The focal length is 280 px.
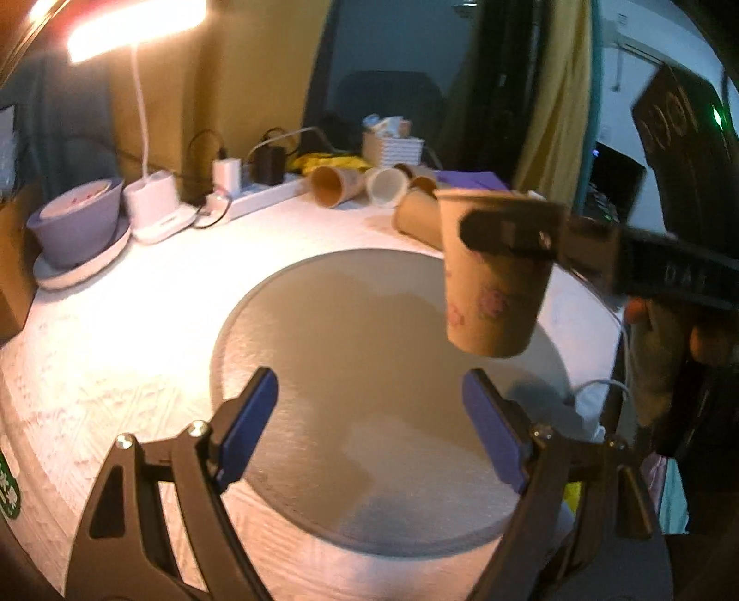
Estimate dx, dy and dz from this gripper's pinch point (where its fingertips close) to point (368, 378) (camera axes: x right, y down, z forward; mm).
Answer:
(0, 22, 68)

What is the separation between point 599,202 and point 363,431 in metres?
1.797

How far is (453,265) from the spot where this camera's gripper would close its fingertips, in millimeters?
66

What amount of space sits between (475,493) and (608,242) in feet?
0.510

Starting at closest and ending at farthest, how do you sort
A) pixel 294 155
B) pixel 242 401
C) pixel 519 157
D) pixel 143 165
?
1. pixel 242 401
2. pixel 143 165
3. pixel 294 155
4. pixel 519 157

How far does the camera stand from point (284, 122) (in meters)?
0.419

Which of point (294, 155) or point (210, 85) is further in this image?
point (294, 155)

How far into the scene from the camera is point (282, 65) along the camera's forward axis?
0.333 m

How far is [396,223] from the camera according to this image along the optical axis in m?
0.381

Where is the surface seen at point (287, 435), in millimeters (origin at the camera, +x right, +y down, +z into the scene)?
(-50, 83, 155)

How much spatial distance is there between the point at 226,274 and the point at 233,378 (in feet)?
0.452

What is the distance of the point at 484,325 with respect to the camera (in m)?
0.133

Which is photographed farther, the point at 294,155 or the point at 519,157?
the point at 519,157

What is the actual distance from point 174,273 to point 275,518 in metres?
0.265

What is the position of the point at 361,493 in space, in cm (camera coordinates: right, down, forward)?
(-0.4, 10.9, 13.2)

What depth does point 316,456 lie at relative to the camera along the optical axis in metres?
0.147

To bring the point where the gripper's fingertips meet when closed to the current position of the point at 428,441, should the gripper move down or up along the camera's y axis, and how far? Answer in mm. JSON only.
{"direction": "down", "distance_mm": 57}

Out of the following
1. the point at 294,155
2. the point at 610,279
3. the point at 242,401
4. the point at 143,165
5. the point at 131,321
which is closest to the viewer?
the point at 610,279

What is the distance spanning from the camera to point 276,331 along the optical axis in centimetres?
22.1

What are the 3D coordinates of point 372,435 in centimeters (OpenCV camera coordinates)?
(0.3, 8.5, 16.3)

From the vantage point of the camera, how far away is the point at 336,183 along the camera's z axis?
0.453 metres

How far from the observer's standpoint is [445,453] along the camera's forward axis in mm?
157

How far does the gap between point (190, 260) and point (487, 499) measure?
36.3 centimetres

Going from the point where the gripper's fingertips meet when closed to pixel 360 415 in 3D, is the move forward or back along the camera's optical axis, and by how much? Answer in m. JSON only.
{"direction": "forward", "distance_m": 0.043}

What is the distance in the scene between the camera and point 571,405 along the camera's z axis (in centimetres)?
19.0

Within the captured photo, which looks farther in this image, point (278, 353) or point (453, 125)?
point (453, 125)

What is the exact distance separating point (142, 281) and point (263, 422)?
0.264 metres
